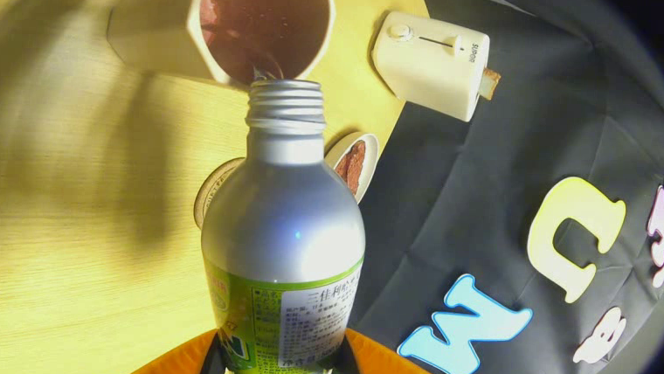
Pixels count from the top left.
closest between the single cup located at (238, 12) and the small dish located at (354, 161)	the single cup
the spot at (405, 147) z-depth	72.3 cm
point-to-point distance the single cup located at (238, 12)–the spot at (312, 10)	6.4 cm
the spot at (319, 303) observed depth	8.7 cm
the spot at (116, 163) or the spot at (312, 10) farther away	the spot at (116, 163)
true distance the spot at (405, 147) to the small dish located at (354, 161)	27.0 cm
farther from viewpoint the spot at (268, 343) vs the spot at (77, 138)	the spot at (77, 138)
